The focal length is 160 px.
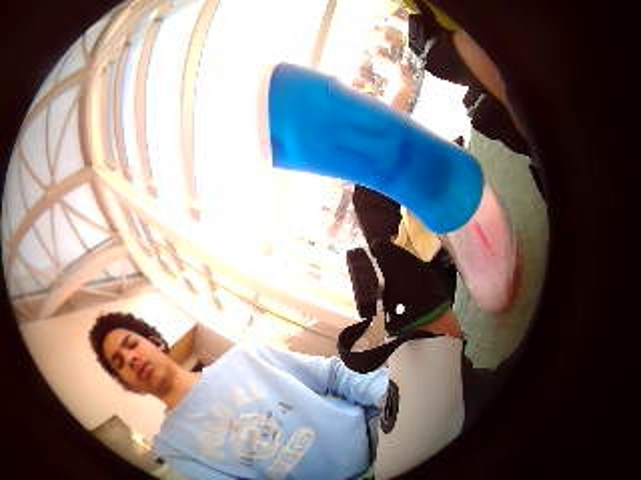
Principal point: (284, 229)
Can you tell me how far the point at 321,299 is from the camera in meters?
1.082

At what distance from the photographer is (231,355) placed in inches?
13.71

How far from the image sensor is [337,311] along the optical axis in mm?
1017

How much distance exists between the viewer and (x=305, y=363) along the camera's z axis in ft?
1.153

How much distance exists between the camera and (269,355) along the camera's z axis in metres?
0.364

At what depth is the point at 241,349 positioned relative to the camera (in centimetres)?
37.5
